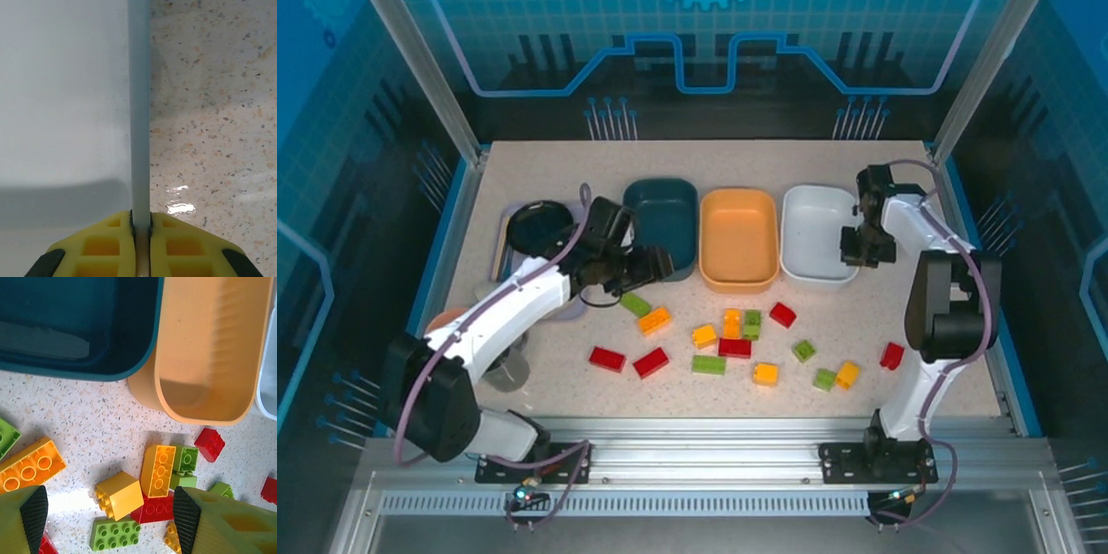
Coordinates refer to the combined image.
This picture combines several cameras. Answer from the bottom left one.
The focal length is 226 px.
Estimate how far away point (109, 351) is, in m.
0.23
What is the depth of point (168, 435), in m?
0.30
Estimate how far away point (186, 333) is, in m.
0.29
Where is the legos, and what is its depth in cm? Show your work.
Location: (119, 495)
Edges: (99, 506), (139, 485)
Apparent size = sqrt((139 - 99)^2 + (506 - 485)^2) = 45 px
Real size: about 5.1 cm
Distance from the camera = focal length * real size / apparent size = 226 * 5.1 / 45 = 25.6 cm
